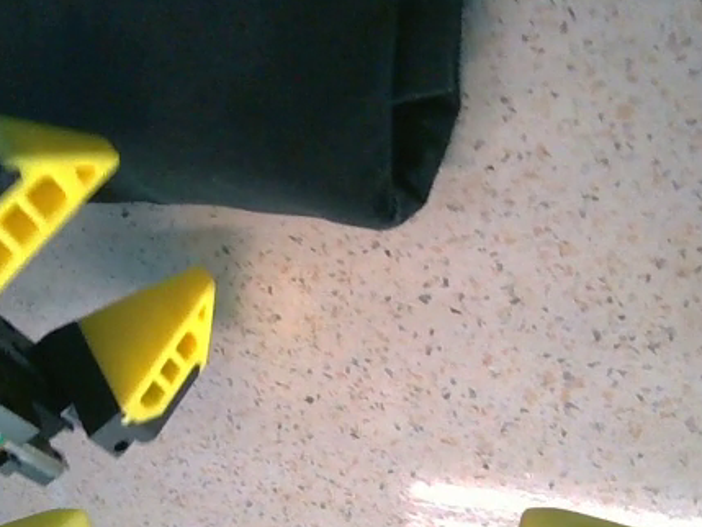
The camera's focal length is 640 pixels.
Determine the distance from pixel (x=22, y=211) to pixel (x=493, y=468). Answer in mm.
171 mm
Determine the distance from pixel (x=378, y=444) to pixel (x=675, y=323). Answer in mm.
113 mm
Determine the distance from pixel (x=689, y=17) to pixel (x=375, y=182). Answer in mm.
91 mm
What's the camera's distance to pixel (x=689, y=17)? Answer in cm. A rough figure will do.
17 cm
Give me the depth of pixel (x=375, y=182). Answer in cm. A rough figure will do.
20 cm
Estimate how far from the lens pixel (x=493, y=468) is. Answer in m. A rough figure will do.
0.22 m
